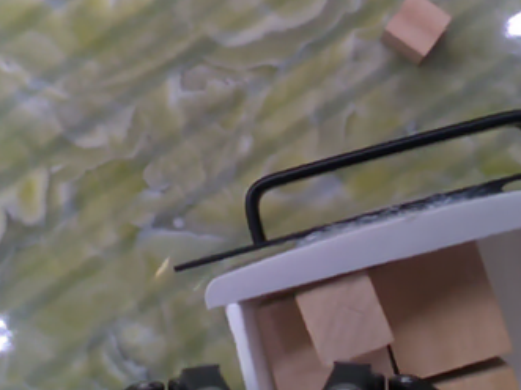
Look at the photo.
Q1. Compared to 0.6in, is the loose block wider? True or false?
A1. True

